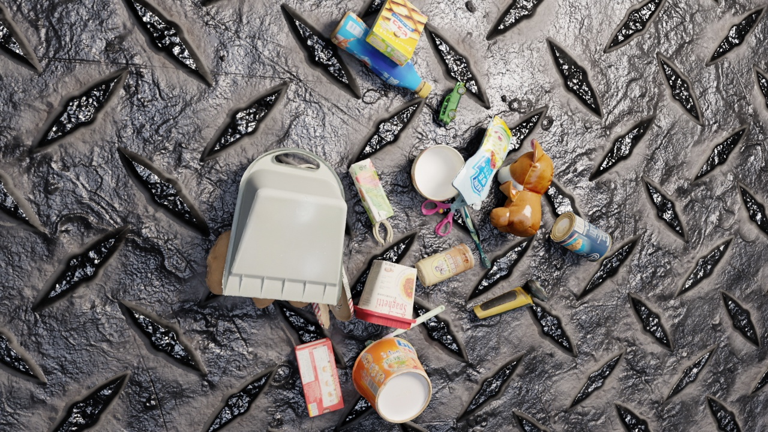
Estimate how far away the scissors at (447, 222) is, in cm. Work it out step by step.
Edges: (427, 215), (460, 193)
True span across the view ≈ 8.4 cm
Span in the image = sqrt((460 - 427)^2 + (215 - 193)^2) = 40 px
Focal length ≈ 550 px
Depth = focal length * true span / span in the image = 550 * 8.4 / 40 = 115.5 cm
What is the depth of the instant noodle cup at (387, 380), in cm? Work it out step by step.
Edges: (366, 347), (423, 410)
True span across the view ≈ 17.6 cm
Span in the image = sqrt((423 - 366)^2 + (410 - 347)^2) = 85 px
Depth = focal length * true span / span in the image = 550 * 17.6 / 85 = 113.9 cm
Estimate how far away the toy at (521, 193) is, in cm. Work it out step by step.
Edges: (533, 139), (508, 233)
True span across the view ≈ 20.6 cm
Span in the image = sqrt((533 - 508)^2 + (233 - 139)^2) = 97 px
Depth = focal length * true span / span in the image = 550 * 20.6 / 97 = 116.8 cm
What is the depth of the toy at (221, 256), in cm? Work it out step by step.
Edges: (222, 233), (302, 307)
True span across the view ≈ 21.1 cm
Span in the image = sqrt((302 - 222)^2 + (307 - 233)^2) = 109 px
Depth = focal length * true span / span in the image = 550 * 21.1 / 109 = 106.5 cm
